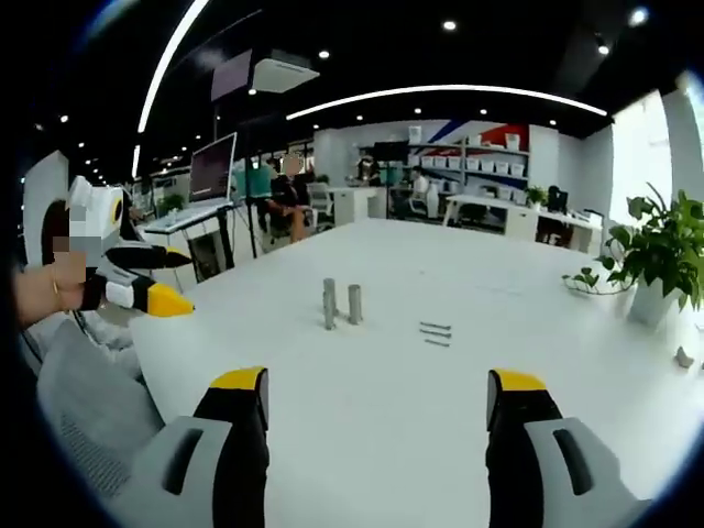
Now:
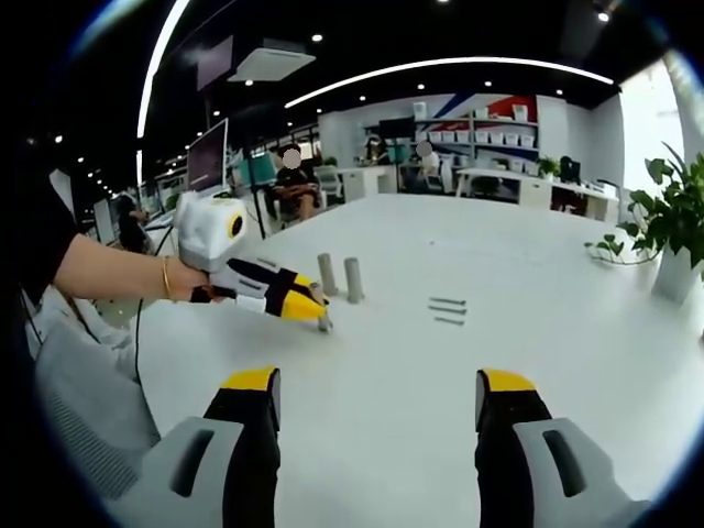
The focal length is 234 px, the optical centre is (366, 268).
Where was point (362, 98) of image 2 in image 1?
[359, 118]
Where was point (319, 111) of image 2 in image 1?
[316, 127]
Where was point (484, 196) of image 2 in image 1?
[471, 223]
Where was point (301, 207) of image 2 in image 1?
[293, 224]
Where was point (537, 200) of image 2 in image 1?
[523, 230]
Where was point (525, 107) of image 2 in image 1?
[517, 136]
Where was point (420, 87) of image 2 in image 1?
[417, 111]
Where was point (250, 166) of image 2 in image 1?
[247, 178]
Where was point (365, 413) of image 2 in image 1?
[369, 416]
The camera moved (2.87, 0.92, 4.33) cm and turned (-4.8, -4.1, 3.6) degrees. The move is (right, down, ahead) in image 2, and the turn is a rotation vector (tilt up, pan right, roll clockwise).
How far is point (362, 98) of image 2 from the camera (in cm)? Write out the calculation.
In image 1: (359, 118)
Lens distortion: too large to triangulate
Depth ≈ 492.5 cm
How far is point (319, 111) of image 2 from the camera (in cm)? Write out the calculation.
In image 1: (316, 127)
Lens distortion: too large to triangulate
Depth ≈ 531.0 cm
